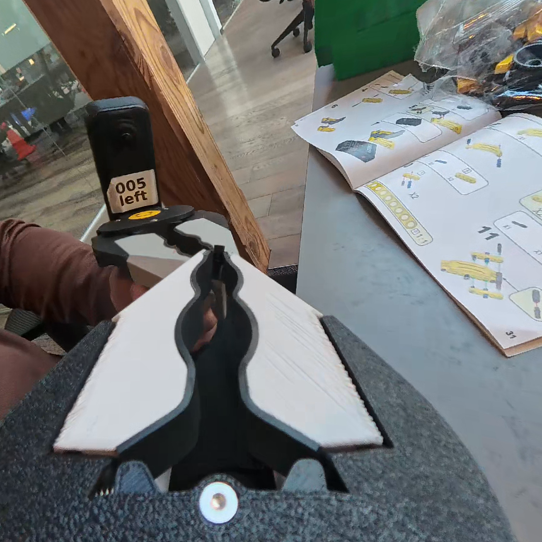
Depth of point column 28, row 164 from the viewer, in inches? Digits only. 172.0
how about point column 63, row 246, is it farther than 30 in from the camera no
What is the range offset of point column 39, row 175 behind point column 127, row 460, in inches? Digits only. 148.9
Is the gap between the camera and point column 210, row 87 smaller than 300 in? yes
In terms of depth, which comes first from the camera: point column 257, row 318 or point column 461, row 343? point column 257, row 318
